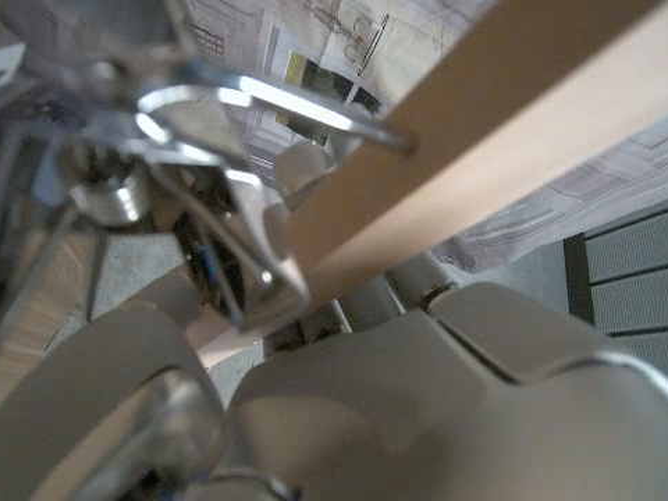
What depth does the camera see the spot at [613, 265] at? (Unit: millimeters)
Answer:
Its depth is about 1349 mm.
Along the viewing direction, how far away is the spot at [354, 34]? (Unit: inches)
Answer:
19.1 in.
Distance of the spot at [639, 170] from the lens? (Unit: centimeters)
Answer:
The depth is 52.7 cm.
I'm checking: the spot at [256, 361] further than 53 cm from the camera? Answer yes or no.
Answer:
Yes
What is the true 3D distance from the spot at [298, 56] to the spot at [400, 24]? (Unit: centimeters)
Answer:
About 17.9 cm apart.
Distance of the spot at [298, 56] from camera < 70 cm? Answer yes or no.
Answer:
Yes
